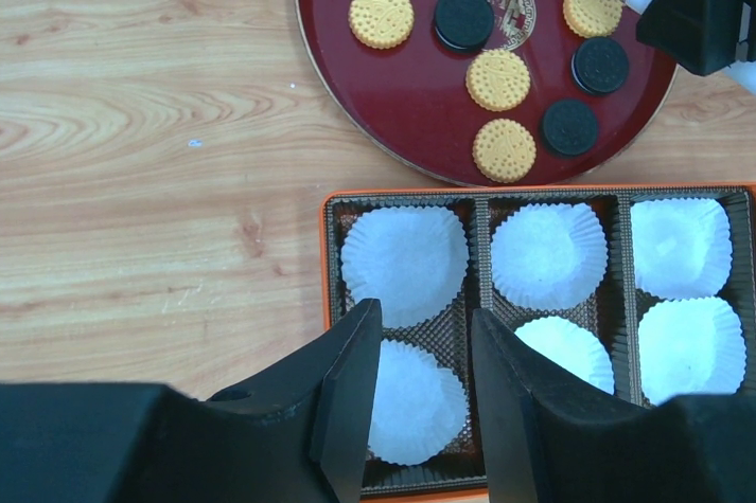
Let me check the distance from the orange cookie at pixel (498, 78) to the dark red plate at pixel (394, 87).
7.9cm

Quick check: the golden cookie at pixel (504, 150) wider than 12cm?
no

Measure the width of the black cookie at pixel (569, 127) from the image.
4.7cm

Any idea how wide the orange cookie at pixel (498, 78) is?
4.9cm

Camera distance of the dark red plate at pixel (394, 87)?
34.8cm

